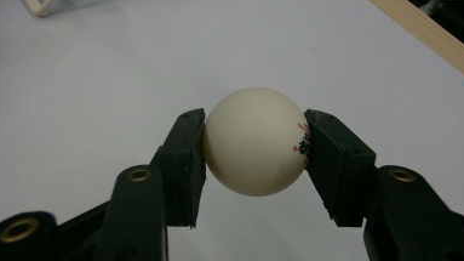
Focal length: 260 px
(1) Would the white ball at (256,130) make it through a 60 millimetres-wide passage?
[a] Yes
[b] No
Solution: a
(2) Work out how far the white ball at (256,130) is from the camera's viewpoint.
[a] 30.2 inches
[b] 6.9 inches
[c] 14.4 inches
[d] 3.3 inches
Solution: d
